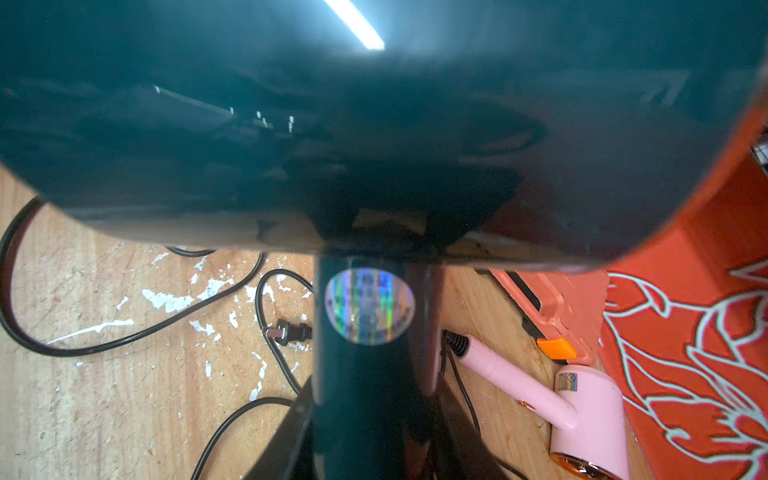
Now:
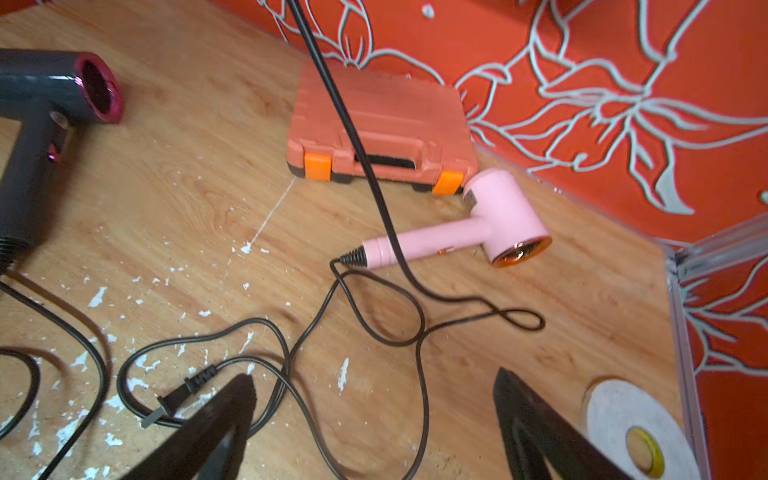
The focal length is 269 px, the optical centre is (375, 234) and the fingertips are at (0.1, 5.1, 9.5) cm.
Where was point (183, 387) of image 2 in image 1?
[298, 328]
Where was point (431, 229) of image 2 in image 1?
[524, 376]
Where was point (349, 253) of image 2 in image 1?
[456, 336]
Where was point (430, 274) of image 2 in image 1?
[496, 409]
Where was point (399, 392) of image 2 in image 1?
out of view
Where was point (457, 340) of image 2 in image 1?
out of view
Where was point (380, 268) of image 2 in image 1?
[467, 368]
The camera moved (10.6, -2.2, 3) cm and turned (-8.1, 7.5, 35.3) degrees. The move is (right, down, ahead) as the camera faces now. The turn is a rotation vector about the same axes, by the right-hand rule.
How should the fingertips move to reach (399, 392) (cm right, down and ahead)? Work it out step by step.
Same point in image 1: out of view, so can't triangulate
Depth by eye ≈ 27.7 cm
Right of the camera ≈ 2.4 cm
Down from the camera ≈ 15.3 cm
Offset = (right, down, depth) − fingertips = (2.4, 15.3, 27.7) − (0.1, 5.1, 9.5) = (2.3, 10.2, 18.2) cm
If I closed now, would that point be between the fingertips? no
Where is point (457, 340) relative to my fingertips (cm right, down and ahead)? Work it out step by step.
Same point in image 1: out of view, so can't triangulate
Depth by eye ≈ 31.4 cm
Right of the camera ≈ 9.5 cm
Down from the camera ≈ 11.6 cm
Offset = (right, down, depth) − fingertips = (9.5, 11.6, 31.4) − (0.1, 5.1, 9.5) = (9.4, 6.5, 21.9) cm
If I closed now, would that point be between the fingertips? no
